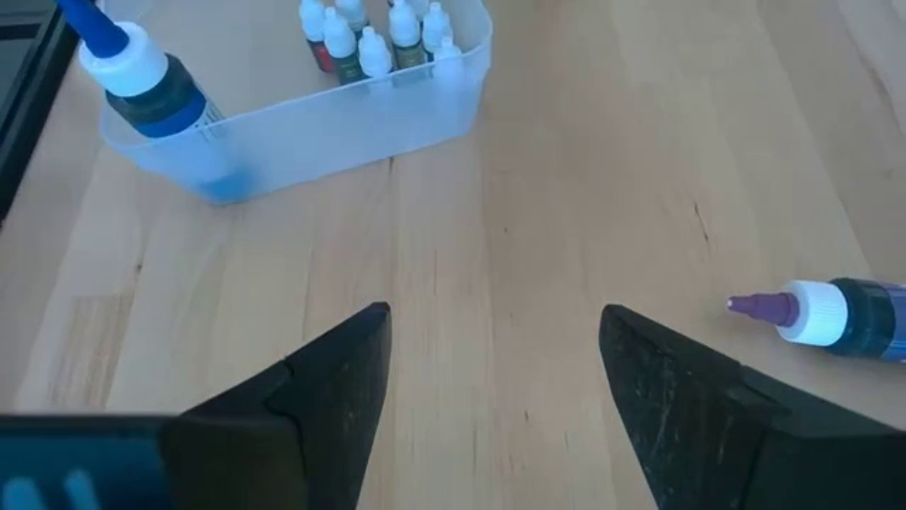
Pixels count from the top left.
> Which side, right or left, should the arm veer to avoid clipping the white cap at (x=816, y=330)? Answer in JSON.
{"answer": "left"}
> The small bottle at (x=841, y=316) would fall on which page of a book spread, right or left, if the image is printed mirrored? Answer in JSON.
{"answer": "left"}
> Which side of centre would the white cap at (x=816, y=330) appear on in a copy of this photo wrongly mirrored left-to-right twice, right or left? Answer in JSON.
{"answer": "right"}
